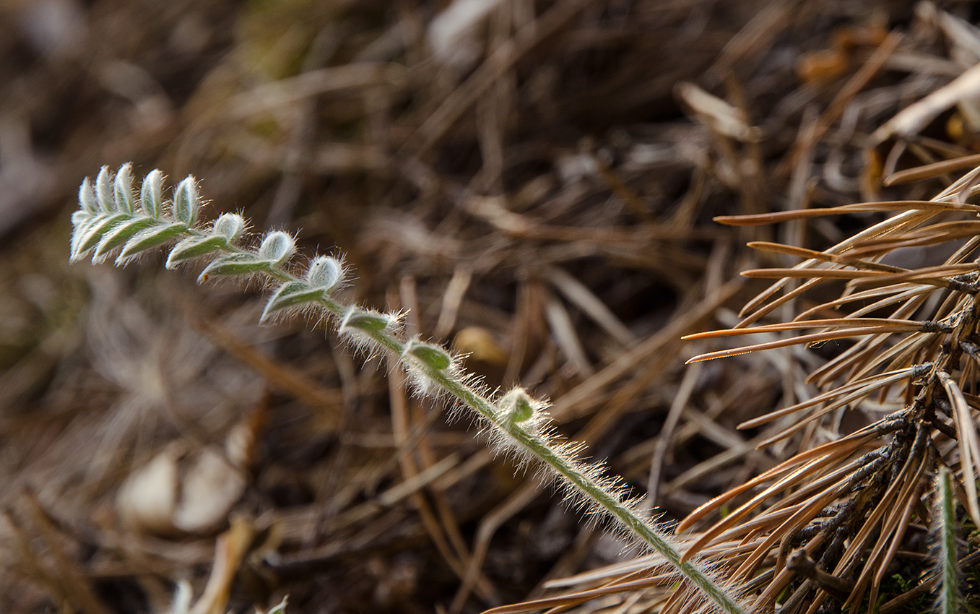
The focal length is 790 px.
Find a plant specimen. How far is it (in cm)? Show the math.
Position in the image: (365, 331)
Opposite edges: (87, 180), (738, 606)
Size in the image = √((738 - 87)² + (606 - 180)²) = 778 px
Actual size ≈ 12.6 cm
Depth = focal length × actual size / size in the image = 790 × 12.6 / 778 = 12.8 cm
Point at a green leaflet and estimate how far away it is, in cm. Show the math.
Position in the image: (235, 266)
Opposite edges: (201, 271), (271, 262)
Size in the image = √((271 - 201)² + (271 - 262)²) = 71 px
Actual size ≈ 1.1 cm
Depth = focal length × actual size / size in the image = 790 × 1.1 / 71 = 12.2 cm
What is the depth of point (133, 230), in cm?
12.6
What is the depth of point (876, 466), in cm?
13.3
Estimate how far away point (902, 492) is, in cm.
13.0
